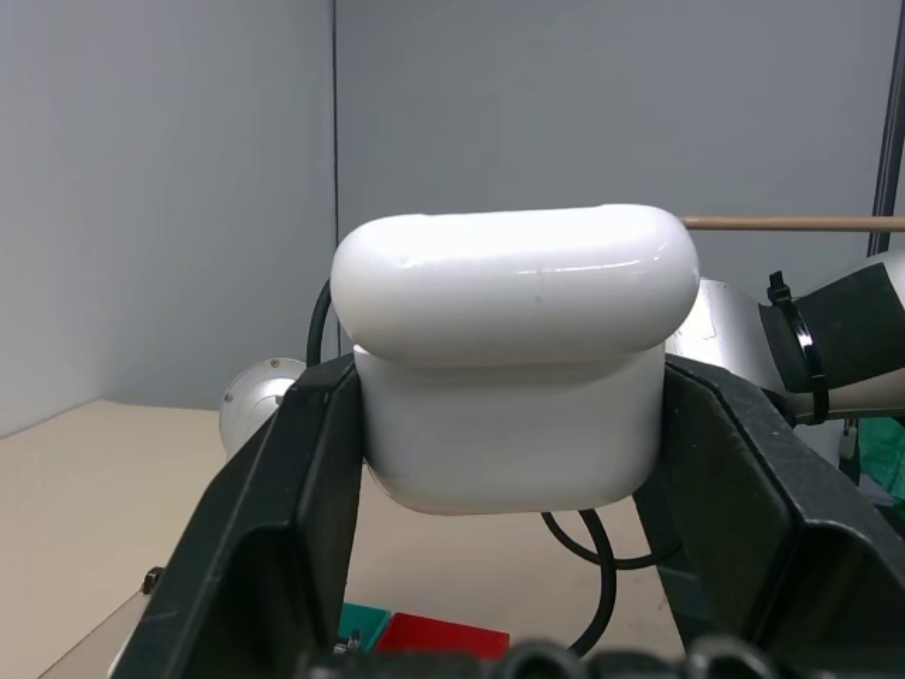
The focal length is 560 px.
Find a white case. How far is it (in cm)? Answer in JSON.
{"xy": [512, 361], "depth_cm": 7.8}
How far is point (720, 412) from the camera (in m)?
0.074
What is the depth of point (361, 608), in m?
0.341
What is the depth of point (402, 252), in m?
0.074
